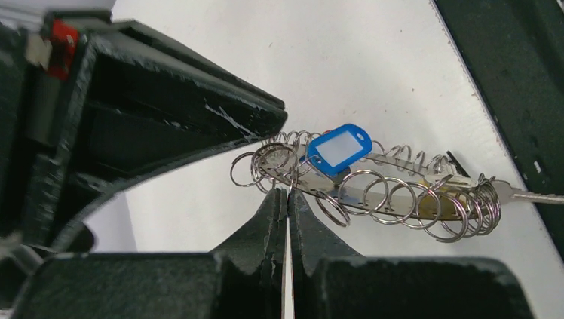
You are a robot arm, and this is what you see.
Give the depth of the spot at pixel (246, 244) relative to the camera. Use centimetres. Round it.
Roughly 8 centimetres.
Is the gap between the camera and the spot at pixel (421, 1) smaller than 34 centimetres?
Yes
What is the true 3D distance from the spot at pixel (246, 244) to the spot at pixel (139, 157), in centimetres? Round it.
My estimate is 9 centimetres.
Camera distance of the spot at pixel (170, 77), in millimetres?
It's roughly 134 millimetres from the lens.
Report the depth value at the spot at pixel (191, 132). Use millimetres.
I'd estimate 148 millimetres.
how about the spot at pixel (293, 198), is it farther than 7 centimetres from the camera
Yes
